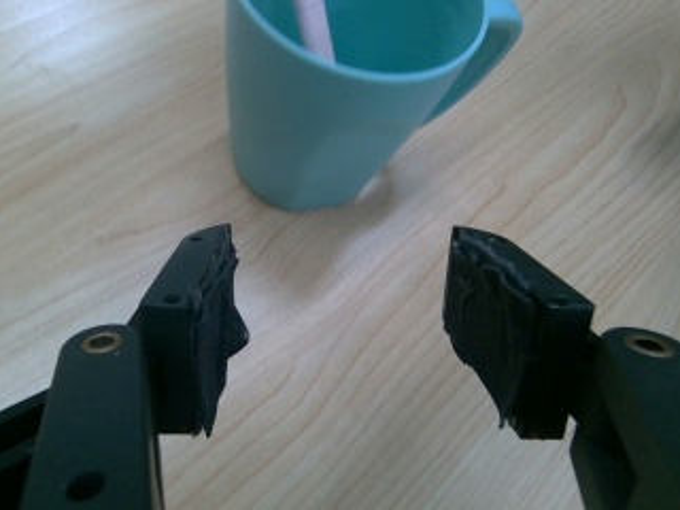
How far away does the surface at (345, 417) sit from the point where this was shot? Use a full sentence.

The camera sees the surface at (345, 417) at a depth of 190 millimetres.

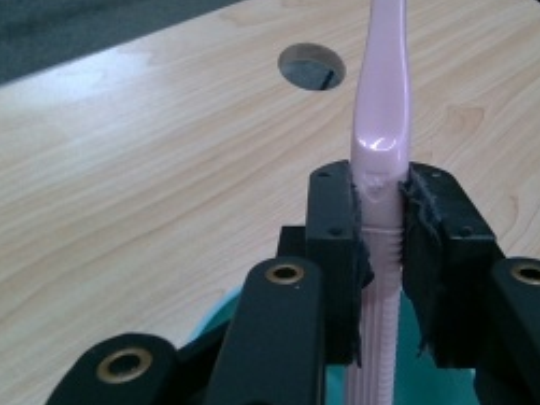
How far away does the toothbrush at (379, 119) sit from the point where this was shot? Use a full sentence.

The camera sees the toothbrush at (379, 119) at a depth of 92 millimetres.

